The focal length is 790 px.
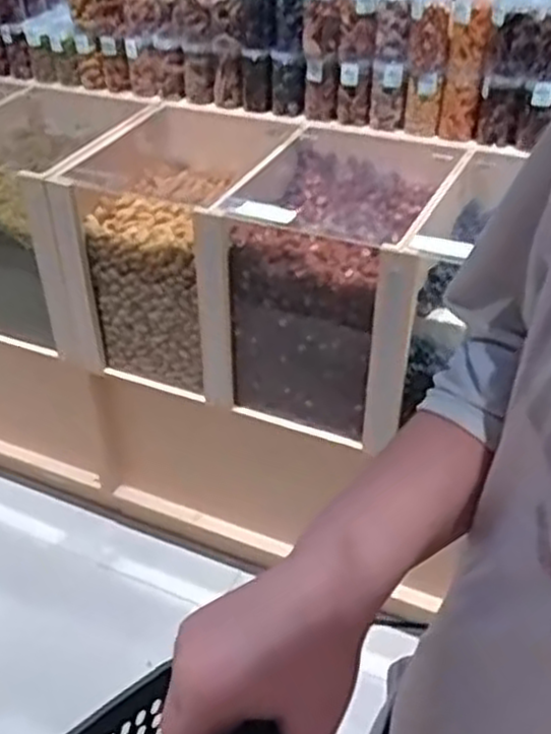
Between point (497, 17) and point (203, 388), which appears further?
point (203, 388)

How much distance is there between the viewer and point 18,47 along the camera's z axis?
1.911 metres

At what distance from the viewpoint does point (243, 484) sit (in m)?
1.762

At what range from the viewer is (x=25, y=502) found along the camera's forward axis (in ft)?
6.882

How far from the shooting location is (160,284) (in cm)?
153.9

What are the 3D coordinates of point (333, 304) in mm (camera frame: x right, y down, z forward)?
(96, -103, 1357)

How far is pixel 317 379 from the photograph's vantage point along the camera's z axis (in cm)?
147.3

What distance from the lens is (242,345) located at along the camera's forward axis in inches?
59.17

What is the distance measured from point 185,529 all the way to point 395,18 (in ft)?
3.996

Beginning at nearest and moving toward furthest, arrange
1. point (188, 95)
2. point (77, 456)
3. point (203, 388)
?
point (203, 388)
point (188, 95)
point (77, 456)

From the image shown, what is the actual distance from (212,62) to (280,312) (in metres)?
0.618

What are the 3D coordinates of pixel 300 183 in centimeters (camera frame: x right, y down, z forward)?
(4.8, -36.9, 166.6)

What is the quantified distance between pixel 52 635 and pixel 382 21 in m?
1.493

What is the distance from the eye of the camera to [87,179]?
1.567m

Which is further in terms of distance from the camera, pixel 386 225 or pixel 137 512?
pixel 137 512

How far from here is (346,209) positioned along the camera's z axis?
1.598 meters

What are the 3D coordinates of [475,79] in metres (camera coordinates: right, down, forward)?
(0.351, -0.505, 1.502)

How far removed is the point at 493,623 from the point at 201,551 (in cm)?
171.6

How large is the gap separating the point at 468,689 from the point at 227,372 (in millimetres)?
1231

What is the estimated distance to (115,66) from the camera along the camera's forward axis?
6.038ft

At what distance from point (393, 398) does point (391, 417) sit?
4.1cm

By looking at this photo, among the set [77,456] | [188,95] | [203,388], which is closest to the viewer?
[203,388]

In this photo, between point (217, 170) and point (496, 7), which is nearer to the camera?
point (496, 7)
